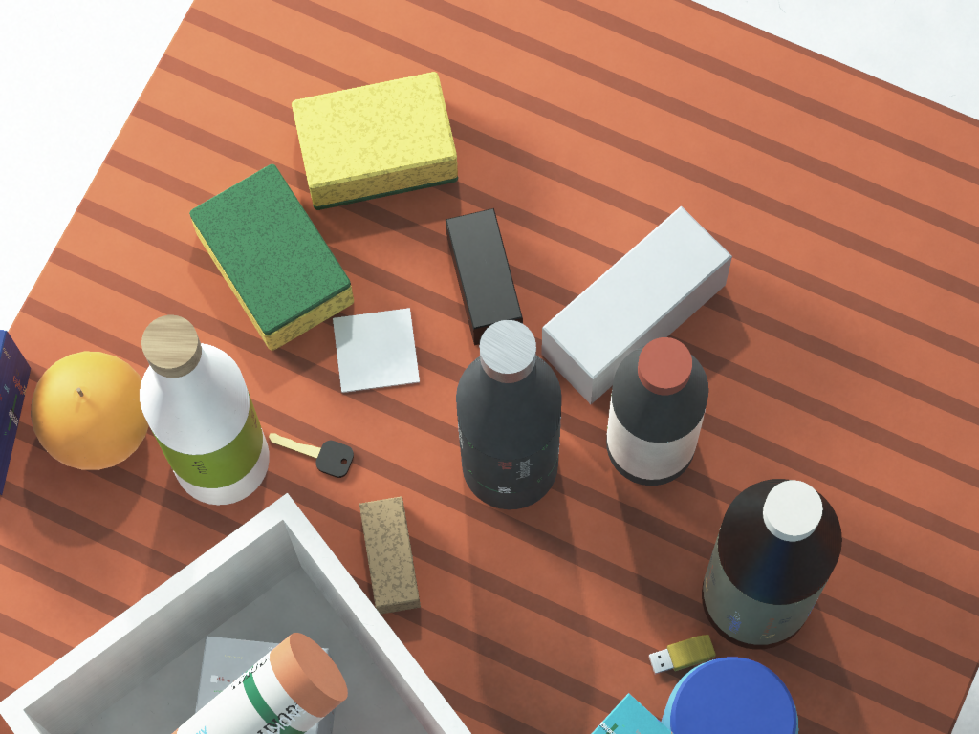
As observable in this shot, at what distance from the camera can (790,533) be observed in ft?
4.16

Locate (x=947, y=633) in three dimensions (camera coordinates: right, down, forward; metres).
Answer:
(0.278, 0.161, 1.468)

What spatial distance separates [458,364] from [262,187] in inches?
6.53

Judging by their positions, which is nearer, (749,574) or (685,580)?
(749,574)

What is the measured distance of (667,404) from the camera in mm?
1372

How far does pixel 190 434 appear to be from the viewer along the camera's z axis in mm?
1360

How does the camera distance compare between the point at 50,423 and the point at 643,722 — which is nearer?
the point at 643,722

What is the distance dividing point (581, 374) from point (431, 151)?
0.573ft

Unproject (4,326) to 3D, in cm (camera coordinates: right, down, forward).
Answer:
(-45.3, -3.8, 226.2)

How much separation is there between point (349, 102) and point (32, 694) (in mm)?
432

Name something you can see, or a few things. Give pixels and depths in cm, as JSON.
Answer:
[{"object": "key", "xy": [322, 455], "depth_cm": 150.4}, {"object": "sponge", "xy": [272, 256], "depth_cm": 150.8}]

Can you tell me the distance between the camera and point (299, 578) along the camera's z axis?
148.1cm

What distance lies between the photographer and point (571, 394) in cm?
151.8

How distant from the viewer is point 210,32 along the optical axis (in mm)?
1597

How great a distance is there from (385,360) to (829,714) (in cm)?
35.0

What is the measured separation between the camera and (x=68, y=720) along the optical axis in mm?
1421

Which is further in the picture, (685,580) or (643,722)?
(685,580)

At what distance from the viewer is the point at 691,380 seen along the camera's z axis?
1.38 meters
